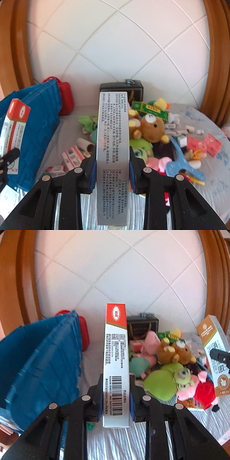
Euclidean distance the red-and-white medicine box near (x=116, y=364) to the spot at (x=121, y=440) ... 31.4 centimetres
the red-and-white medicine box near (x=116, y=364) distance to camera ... 10.1 centimetres
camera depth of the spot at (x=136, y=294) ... 71.2 centimetres
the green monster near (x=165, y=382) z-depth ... 33.1 centimetres
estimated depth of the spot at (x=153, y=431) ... 4.1 centimetres
